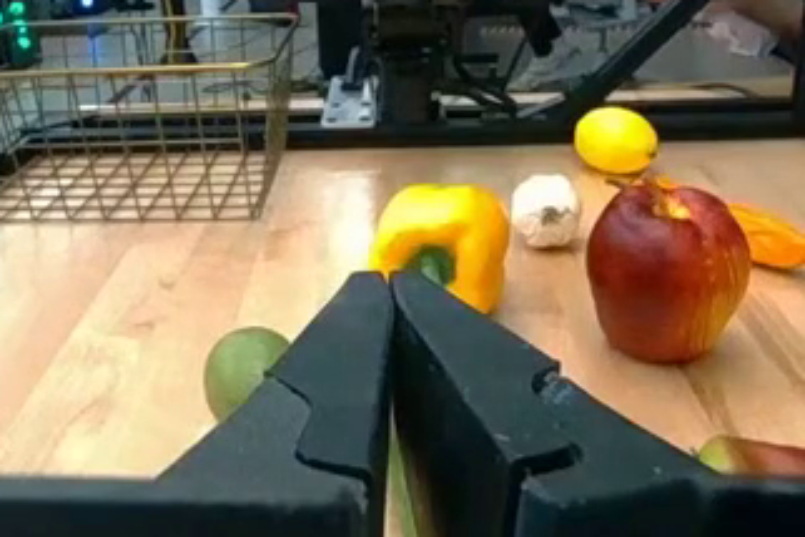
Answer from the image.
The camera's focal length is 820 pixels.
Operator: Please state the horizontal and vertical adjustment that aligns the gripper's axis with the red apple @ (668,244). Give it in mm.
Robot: right by 153 and down by 100
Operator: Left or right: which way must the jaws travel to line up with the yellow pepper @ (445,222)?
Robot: right
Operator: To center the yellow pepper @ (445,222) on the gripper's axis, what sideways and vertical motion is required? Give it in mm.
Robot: right by 57 and down by 111
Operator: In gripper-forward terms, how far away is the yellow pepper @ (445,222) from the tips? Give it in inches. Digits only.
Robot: 11.8
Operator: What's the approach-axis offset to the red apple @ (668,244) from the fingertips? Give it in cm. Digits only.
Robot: 24.7
